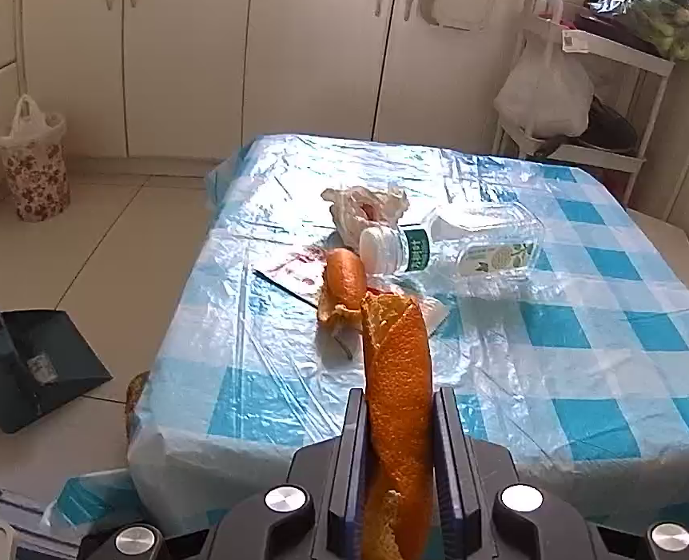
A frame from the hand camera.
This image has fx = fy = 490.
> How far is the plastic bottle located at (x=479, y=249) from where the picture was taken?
39.7 cm.
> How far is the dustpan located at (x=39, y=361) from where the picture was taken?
80.1 cm.
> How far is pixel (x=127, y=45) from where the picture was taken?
117.1 cm.
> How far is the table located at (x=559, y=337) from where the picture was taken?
37.2 cm.
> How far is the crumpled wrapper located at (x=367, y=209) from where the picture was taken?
45.9 cm.
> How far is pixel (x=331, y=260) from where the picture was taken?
38.8 cm.
